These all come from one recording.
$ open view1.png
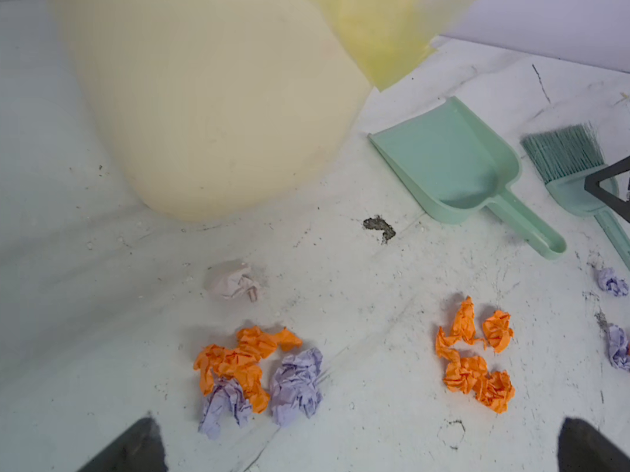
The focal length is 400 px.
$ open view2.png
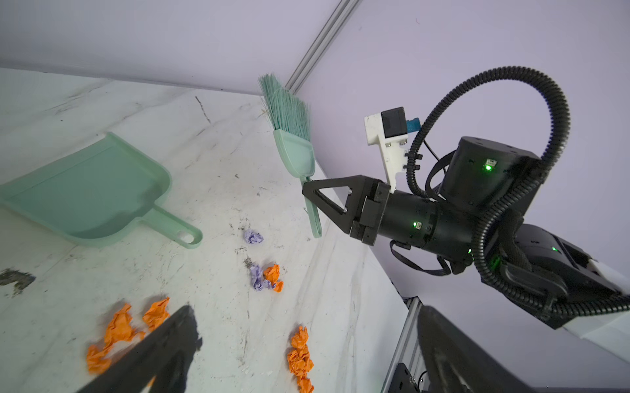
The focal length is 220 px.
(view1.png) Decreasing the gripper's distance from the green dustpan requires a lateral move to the right.
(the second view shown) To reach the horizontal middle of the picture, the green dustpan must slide right.
